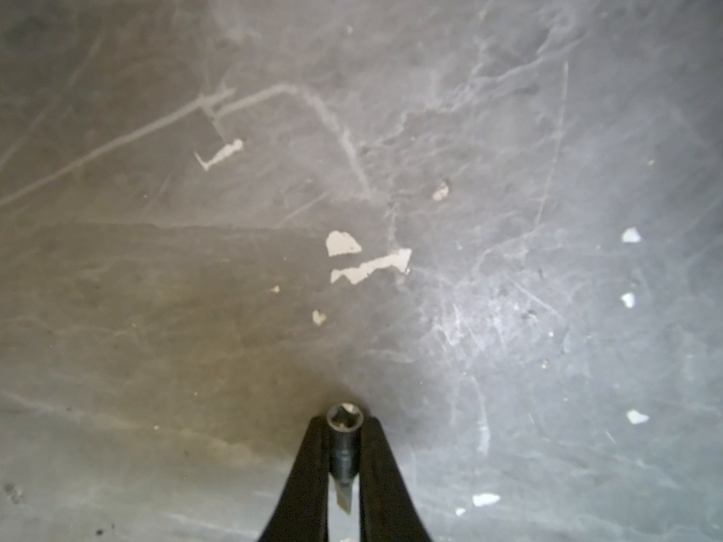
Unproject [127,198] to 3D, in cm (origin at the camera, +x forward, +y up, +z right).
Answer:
(7.8, 1.9, -6.4)

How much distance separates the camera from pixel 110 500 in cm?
9.8

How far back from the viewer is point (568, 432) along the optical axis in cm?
10.5

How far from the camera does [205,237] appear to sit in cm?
8.2

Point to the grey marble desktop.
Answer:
(138, 281)

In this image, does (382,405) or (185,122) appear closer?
(185,122)

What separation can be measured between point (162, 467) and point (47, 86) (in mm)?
109

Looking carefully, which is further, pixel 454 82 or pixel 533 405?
pixel 533 405

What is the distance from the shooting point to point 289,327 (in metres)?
0.090

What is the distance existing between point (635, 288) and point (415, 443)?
0.079 meters

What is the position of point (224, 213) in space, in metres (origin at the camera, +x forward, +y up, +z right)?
(0.081, 0.015, -0.038)

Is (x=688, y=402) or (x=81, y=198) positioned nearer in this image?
(x=81, y=198)

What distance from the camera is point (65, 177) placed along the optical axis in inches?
2.96

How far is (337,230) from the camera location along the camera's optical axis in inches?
3.32

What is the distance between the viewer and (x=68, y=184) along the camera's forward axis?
0.248 ft

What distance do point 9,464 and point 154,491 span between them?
0.047 m

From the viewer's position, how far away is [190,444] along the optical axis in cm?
9.6

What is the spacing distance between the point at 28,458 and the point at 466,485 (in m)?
0.145
